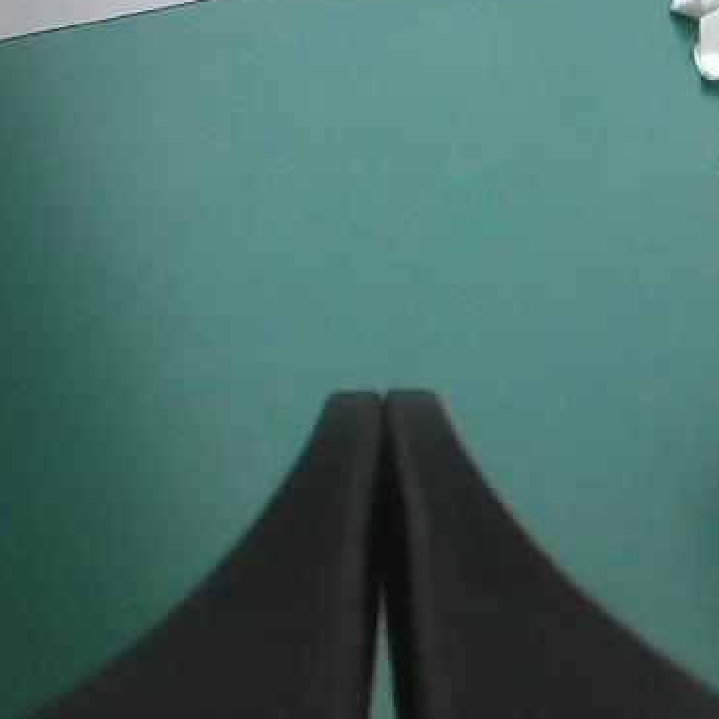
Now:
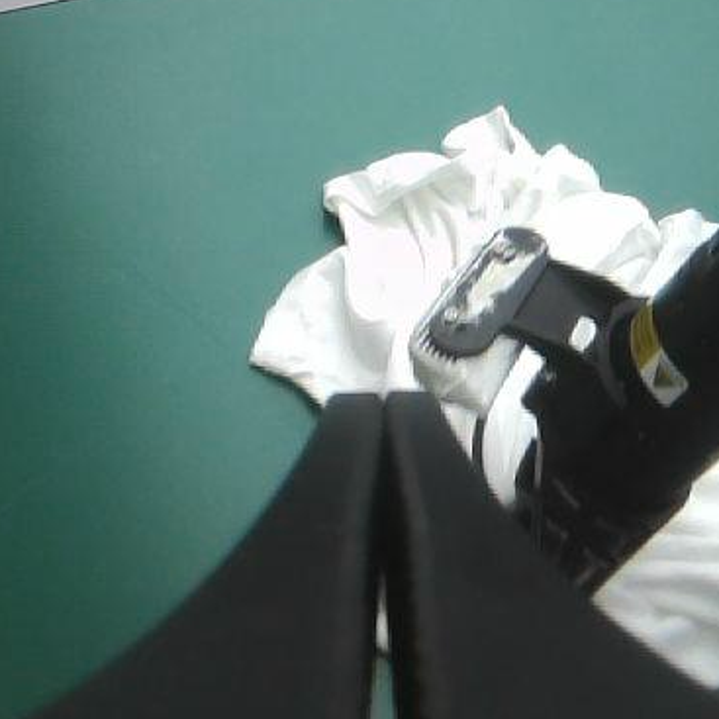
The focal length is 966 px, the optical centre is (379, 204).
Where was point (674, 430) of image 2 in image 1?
moved
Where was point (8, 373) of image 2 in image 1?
[13, 390]
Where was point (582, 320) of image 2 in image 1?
moved
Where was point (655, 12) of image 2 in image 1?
[640, 36]
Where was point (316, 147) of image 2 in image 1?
[312, 169]
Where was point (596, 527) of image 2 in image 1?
moved
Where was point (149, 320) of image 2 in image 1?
[151, 337]
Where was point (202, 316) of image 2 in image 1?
[203, 333]
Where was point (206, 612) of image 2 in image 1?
on the gripper
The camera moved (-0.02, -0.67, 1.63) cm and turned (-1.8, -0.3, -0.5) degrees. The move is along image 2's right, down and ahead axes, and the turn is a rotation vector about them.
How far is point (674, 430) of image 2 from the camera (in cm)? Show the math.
Same point in image 1: it moved, so can't triangulate
Depth by eye ≈ 33.8 cm
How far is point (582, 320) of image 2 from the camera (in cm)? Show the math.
Same point in image 1: it moved, so can't triangulate
Depth by eye ≈ 37.7 cm
